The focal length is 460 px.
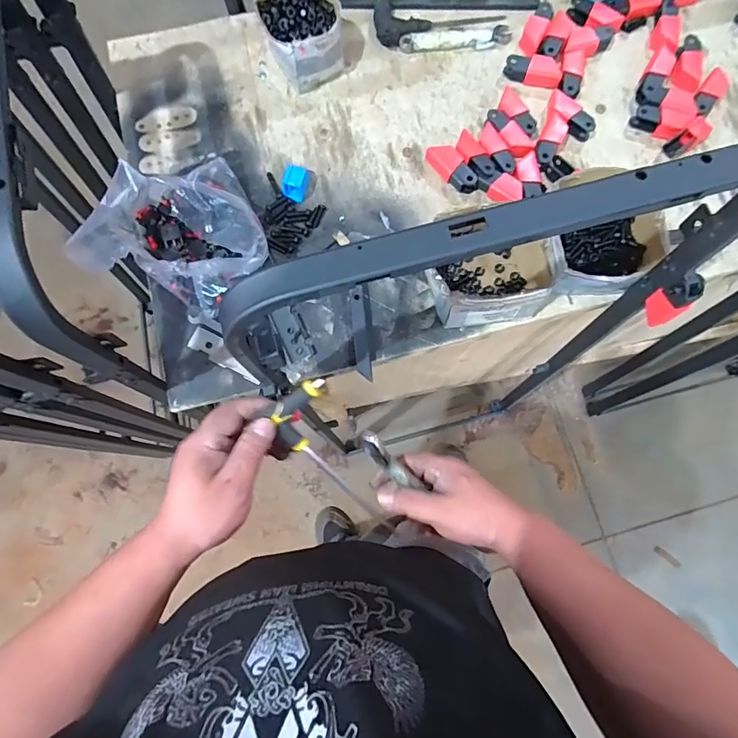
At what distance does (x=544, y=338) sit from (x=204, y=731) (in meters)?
0.90

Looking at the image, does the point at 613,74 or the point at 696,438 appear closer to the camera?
the point at 613,74

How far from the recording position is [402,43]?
2.471ft

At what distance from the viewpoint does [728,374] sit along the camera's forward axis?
4.978 feet

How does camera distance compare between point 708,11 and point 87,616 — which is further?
point 708,11

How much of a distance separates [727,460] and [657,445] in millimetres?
260

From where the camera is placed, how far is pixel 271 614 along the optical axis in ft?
1.01

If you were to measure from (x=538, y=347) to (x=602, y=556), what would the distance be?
736 mm

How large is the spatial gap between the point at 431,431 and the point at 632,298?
0.85 metres

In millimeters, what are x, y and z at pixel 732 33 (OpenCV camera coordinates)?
(634, -584, 801)

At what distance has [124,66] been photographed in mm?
739

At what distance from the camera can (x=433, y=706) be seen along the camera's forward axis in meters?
0.25

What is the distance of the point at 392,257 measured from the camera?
33.1 cm

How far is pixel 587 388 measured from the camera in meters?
1.43

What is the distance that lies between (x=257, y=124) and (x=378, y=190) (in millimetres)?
222

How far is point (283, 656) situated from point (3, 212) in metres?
0.38

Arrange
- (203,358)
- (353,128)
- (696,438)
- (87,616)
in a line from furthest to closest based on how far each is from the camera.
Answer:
(696,438) > (353,128) > (203,358) > (87,616)

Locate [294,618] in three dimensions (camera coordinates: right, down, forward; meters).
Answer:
(-0.049, 0.164, 0.302)

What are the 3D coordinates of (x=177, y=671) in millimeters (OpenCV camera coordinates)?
(-119, 187, 284)

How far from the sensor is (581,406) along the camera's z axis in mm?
1423

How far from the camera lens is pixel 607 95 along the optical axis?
758 millimetres

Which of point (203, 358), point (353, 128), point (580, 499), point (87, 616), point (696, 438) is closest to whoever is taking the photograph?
point (87, 616)
